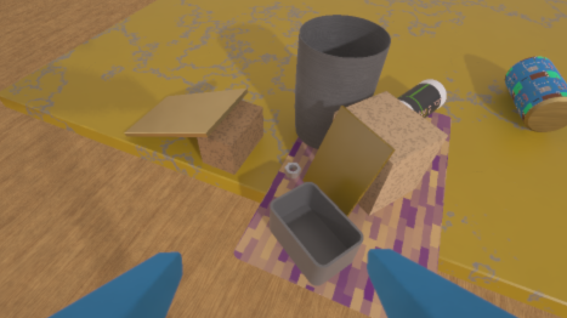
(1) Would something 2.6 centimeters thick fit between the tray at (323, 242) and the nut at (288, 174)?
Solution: Yes
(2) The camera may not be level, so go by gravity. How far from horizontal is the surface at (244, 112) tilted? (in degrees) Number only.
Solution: 0
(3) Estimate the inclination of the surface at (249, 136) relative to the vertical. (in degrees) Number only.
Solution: 1
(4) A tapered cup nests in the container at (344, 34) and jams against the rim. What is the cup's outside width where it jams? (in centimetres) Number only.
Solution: 10.6
